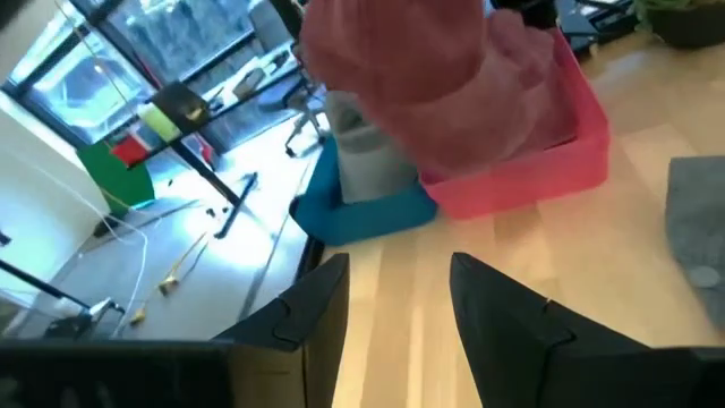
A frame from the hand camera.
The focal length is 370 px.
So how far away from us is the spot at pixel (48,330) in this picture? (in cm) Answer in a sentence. The spot at pixel (48,330) lies at roughly 263.8 centimetres from the camera.
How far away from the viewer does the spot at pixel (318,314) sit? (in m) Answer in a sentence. The spot at pixel (318,314) is at a depth of 0.067 metres.
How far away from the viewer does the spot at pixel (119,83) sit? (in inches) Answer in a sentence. The spot at pixel (119,83) is at a depth of 144.8 inches.
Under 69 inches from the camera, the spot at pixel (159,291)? No.
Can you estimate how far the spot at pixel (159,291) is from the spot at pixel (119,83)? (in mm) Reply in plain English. Straight-line distance, the spot at pixel (119,83) to the spot at pixel (159,291): 2336 millimetres.
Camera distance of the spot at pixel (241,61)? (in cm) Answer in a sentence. Relative to the camera, the spot at pixel (241,61) sits at a depth of 328.6 centimetres.
